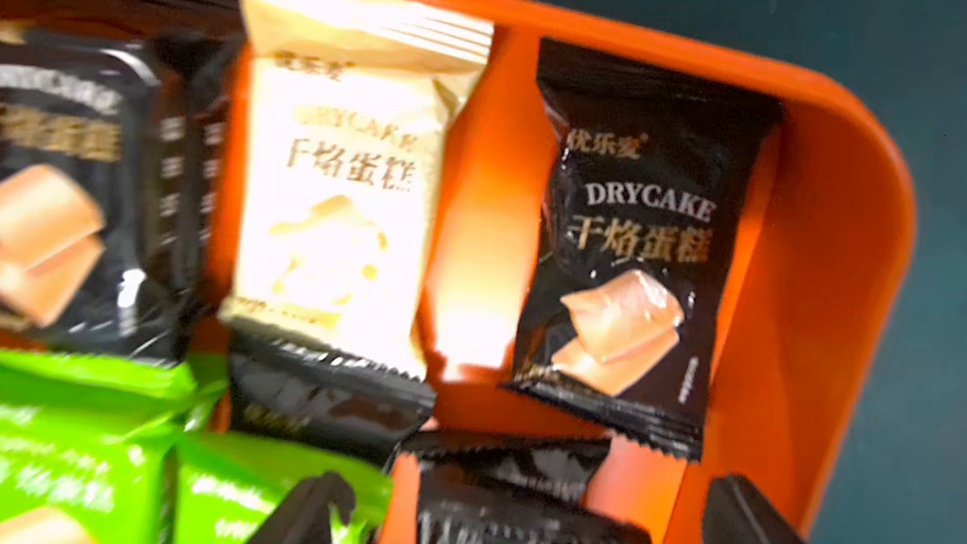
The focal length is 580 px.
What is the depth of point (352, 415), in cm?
14.6
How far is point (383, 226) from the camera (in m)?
0.139
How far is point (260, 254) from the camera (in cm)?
14.1
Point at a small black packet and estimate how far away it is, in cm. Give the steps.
Position in the image: (539, 464)
Edges: (418, 460), (597, 471)
Span in pixels = √((597 - 418)² + (471 - 460)²) = 179 px
Real span ≈ 4.5 cm
Distance from the camera = focal length × real span / span in pixels = 580 × 4.5 / 179 = 14.6 cm
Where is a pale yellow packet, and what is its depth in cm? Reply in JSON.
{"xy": [366, 63], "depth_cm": 13.0}
